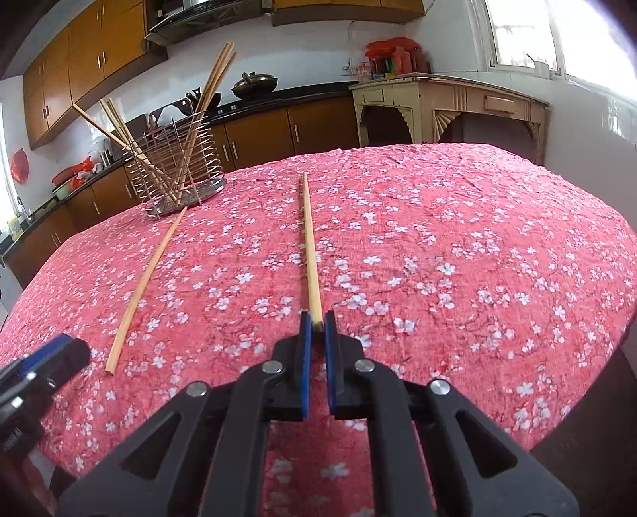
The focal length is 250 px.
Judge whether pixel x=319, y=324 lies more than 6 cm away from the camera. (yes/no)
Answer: Yes.
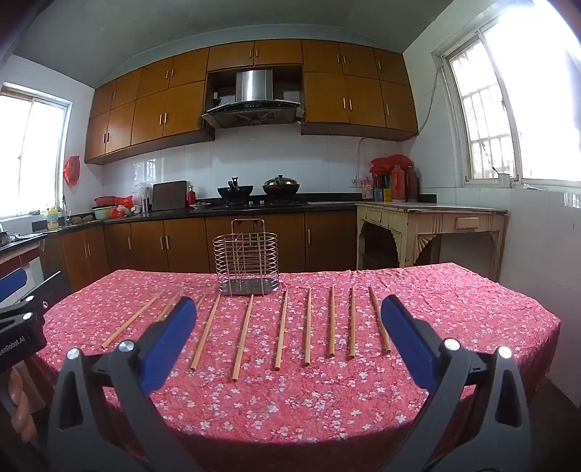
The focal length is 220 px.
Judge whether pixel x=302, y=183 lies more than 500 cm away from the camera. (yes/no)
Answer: No.
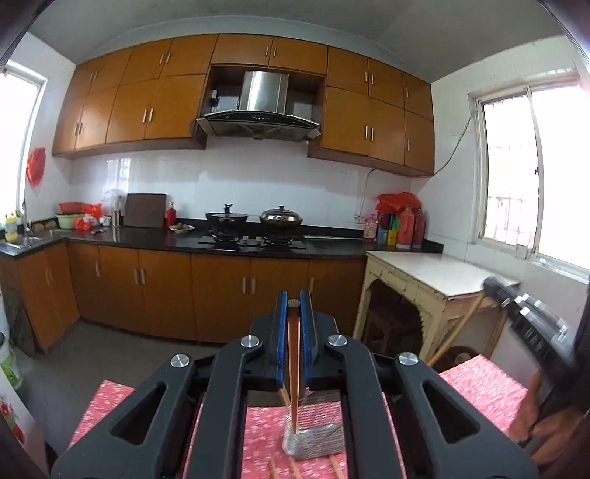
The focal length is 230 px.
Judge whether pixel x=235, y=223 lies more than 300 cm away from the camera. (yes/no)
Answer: No.
